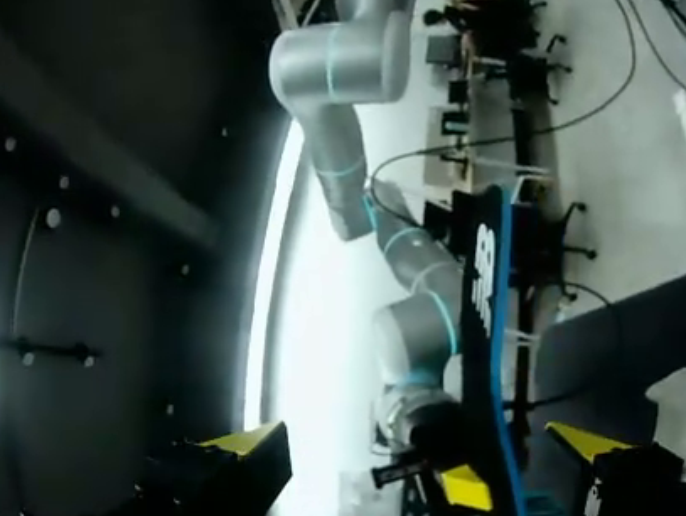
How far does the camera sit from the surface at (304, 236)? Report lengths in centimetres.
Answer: approximately 363.8 centimetres
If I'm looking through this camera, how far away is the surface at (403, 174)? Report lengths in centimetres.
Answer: approximately 357.9 centimetres
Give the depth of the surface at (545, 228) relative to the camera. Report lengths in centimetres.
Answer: approximately 212.6 centimetres
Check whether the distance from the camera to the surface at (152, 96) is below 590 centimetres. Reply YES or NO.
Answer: YES
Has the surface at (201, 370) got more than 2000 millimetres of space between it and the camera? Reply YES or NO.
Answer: YES
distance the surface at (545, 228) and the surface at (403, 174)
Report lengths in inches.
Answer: approximately 69.1 inches
